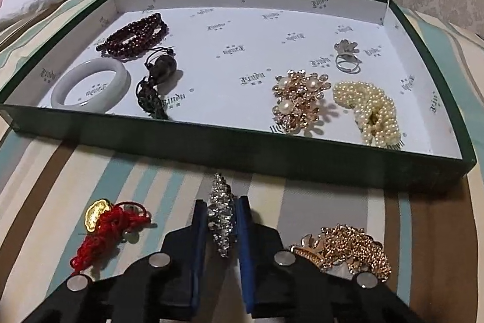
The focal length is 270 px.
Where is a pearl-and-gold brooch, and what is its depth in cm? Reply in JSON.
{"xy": [298, 101], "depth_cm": 15.7}
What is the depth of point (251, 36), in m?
0.229
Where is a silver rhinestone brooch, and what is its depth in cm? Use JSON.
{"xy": [222, 221], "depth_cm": 11.5}
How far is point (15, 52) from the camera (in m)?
0.289
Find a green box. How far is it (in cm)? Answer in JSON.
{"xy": [185, 144], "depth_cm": 13.3}
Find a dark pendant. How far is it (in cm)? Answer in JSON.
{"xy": [158, 74], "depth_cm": 18.6}
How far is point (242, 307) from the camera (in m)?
0.100
